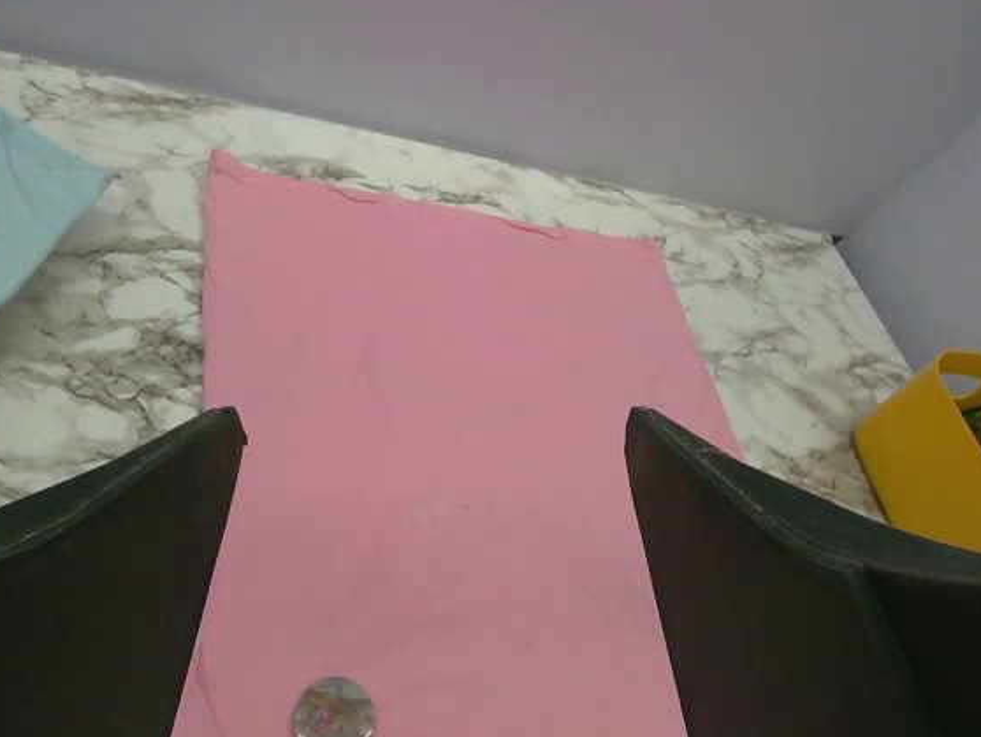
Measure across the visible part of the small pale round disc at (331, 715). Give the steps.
Physical span ≈ 4.3 cm
Edges: (294, 715), (373, 715)
Apparent span = 373 - 294 = 79 px
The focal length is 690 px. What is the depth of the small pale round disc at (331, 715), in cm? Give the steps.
Depth = focal length × physical span / apparent span = 690 × 4.3 / 79 = 37.6 cm
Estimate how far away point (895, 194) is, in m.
0.912
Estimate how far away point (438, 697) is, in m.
0.404
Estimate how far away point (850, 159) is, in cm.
84.8
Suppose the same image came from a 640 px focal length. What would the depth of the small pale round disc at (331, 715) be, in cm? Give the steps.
Depth = focal length × physical span / apparent span = 640 × 4.3 / 79 = 34.8 cm
